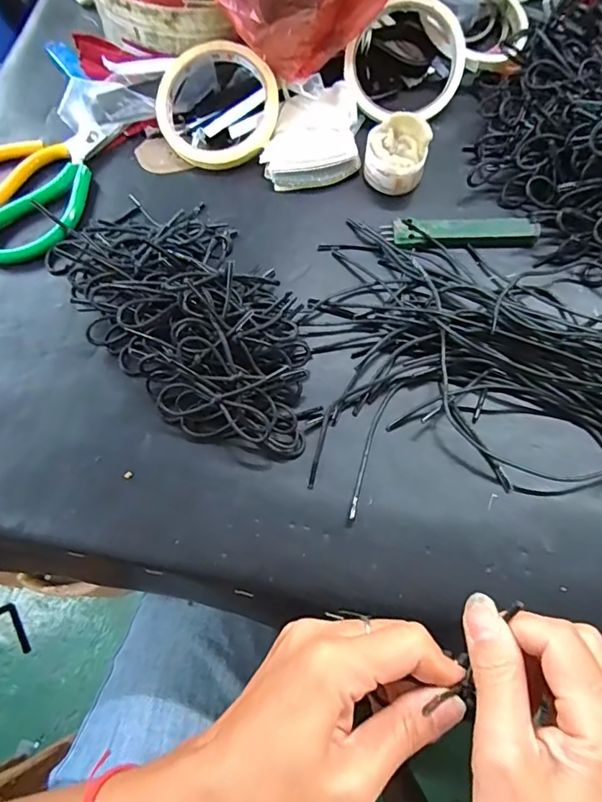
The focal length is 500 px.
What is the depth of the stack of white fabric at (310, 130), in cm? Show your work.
Edge pixels: (303, 87), (303, 189)
Actual size ≈ 7.9 cm
Size in the image = 189 - 87 = 102 px
Depth = focal length · actual size / size in the image = 500 · 7.9 / 102 = 38.7 cm
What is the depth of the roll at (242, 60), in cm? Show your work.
Edge pixels: (217, 39), (217, 171)
Actual size ≈ 10.1 cm
Size in the image = 171 - 39 = 132 px
Depth = focal length · actual size / size in the image = 500 · 10.1 / 132 = 38.3 cm
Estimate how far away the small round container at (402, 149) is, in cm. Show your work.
Edge pixels: (397, 112), (397, 196)
Actual size ≈ 6.1 cm
Size in the image = 196 - 112 = 84 px
Depth = focal length · actual size / size in the image = 500 · 6.1 / 84 = 36.3 cm
